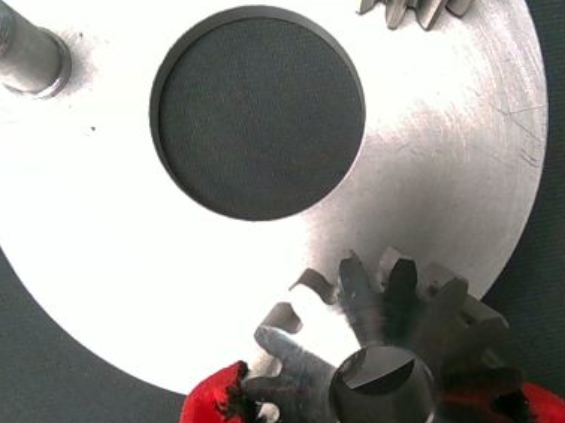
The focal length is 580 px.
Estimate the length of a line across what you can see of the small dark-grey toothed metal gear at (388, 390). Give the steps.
Actual size ~ 3.8 cm
Edge pixels: (259, 421), (504, 363)
Size in the image = sqrt((504 - 259)**2 + (421 - 363)**2) = 252 px
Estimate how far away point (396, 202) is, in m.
0.14
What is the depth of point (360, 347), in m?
0.09
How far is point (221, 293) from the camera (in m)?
0.14
